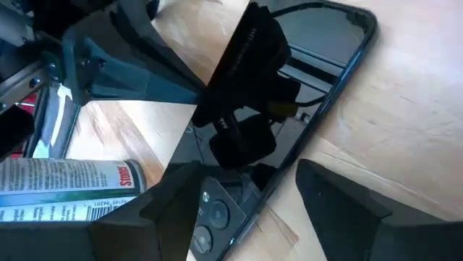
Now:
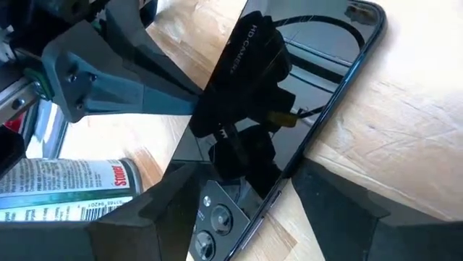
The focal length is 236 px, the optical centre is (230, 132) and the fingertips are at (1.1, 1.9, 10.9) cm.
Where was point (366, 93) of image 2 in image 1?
[365, 90]
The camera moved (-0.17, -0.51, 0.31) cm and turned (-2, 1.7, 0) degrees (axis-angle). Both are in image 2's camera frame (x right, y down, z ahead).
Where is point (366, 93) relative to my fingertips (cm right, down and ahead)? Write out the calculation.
In image 1: (365, 90)
Lens distortion: small
Corrected for the turn = (365, 90) rotated by (2, -1.7, 0) degrees = (357, 82)
Parallax in y = 82 − 93 = -11 px
Pixels from centre = 82 − 132 = -50 px
Depth = (focal length × move down − pixels from centre × move ahead) ÷ parallax = (236 × (-0.51) − (-50) × 0.31) ÷ (-11) = (-120.36 − (-15.5)) ÷ (-11) = -104.86 ÷ (-11) = 9.5 cm
Right of the camera = (x − centre x) × depth ÷ focal length = (366 − 230) × 9.5 ÷ 236 = 5.5 cm
Down from the camera = (y − centre y) × depth ÷ focal length = (93 − 132) × 9.5 ÷ 236 = -1.6 cm
From the fingertips = (right, down, depth) − fingertips = (5.5, -1.6, 9.5) − (1.1, 1.9, 10.9) = (4.4, -3.5, -1.4) cm
Between the fingers? no
